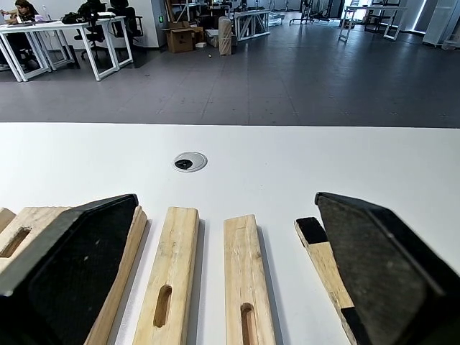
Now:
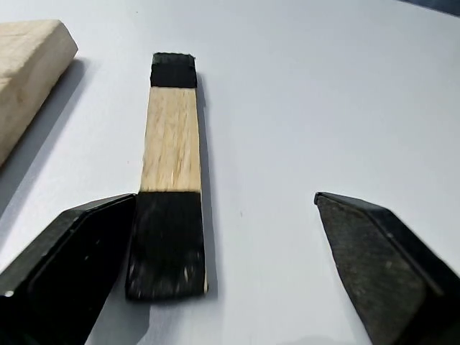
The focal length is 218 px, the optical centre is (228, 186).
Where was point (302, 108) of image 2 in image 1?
hidden
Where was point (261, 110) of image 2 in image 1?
hidden
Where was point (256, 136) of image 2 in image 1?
hidden
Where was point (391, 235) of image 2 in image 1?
on the gripper
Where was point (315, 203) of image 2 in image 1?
on the gripper
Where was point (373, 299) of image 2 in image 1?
on the gripper
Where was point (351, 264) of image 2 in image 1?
on the gripper
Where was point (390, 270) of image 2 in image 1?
on the gripper
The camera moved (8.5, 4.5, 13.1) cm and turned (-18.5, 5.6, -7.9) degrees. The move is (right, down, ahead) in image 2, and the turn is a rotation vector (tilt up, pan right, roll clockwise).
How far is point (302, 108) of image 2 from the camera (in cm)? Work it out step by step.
In image 1: hidden, so can't triangulate
Estimated depth: about 14.8 cm
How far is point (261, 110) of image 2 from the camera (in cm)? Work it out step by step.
In image 1: hidden, so can't triangulate
Estimated depth: about 14.4 cm
